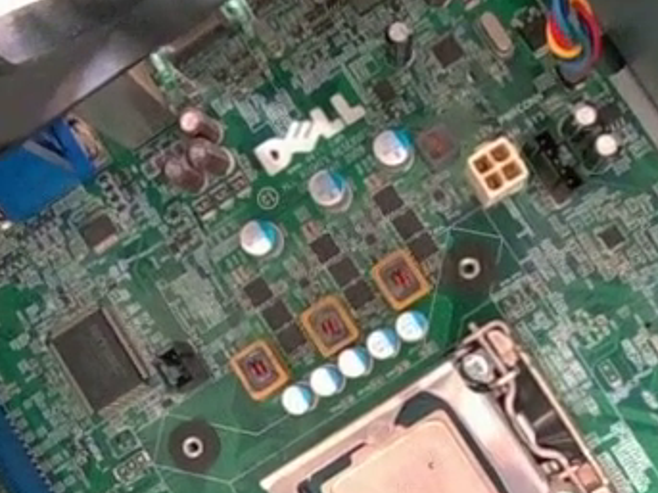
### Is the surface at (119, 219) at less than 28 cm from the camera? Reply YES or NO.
YES

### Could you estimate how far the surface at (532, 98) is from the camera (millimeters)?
171 mm

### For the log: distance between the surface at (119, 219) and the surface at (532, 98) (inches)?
3.9 in

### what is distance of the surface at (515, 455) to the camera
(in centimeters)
15.8 cm

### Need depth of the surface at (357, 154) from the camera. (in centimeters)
17.5 cm

